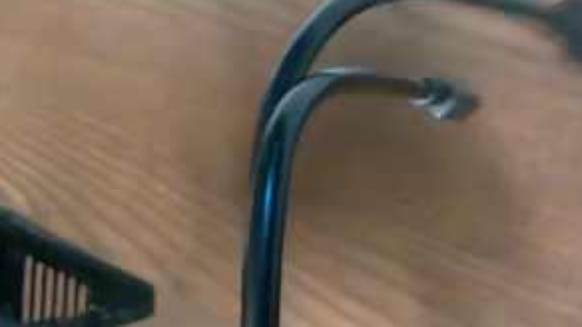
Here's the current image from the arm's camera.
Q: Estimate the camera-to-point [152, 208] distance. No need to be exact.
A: about 46 cm
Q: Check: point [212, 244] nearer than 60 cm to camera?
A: yes
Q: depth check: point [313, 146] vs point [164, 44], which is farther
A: point [164, 44]
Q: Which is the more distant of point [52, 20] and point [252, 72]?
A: point [52, 20]
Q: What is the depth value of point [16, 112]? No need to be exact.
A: about 58 cm
